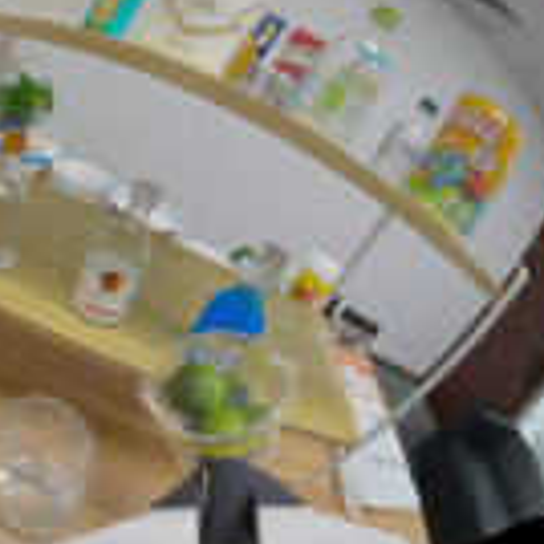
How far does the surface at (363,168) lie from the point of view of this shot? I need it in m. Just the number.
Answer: 0.160
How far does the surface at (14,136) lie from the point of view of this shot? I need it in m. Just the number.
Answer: 0.157
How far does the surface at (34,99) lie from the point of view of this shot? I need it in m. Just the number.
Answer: 1.002
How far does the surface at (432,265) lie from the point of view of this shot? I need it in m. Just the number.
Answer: 2.393
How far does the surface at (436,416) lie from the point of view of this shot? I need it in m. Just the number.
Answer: 2.571
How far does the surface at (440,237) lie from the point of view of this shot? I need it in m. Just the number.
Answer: 0.181
